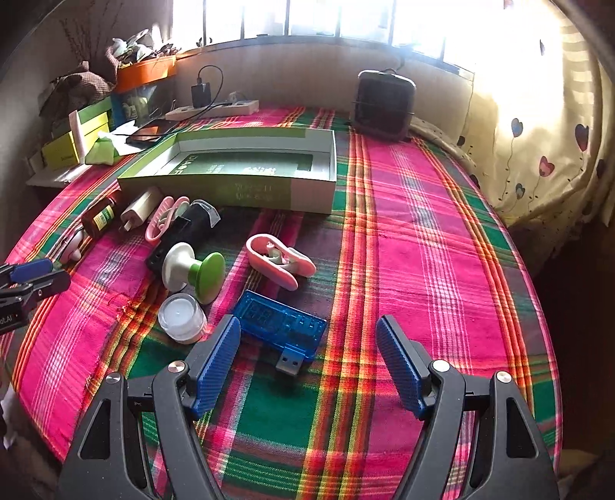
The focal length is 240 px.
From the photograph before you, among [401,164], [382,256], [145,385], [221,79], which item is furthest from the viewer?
[221,79]

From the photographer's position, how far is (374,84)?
330 mm

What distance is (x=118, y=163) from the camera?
0.312m

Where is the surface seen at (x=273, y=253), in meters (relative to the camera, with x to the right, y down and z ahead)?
(-0.022, -0.003, 0.162)

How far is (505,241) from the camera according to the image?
212 millimetres

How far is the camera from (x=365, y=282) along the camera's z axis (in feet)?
0.540

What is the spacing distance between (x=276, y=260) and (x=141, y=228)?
151 millimetres

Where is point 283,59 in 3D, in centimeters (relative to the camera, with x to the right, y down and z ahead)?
(-6.0, -54.1, 47.2)

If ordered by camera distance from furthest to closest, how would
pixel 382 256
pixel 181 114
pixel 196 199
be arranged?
pixel 181 114, pixel 196 199, pixel 382 256

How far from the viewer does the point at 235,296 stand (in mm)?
150

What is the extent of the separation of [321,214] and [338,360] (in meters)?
0.131

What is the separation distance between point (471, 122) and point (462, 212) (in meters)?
0.395

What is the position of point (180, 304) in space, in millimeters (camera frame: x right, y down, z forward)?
(-74, 28, 125)

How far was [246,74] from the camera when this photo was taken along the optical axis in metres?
0.516

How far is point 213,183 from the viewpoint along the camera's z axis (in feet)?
0.643

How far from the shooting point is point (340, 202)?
0.229 metres

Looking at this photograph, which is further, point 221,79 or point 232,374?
point 221,79

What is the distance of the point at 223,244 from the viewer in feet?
0.597

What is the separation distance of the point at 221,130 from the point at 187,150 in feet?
0.225

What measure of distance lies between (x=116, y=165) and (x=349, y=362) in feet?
1.558

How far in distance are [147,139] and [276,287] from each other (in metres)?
0.438

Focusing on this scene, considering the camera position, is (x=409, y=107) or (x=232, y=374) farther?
(x=409, y=107)

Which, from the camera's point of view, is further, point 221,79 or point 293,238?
point 221,79
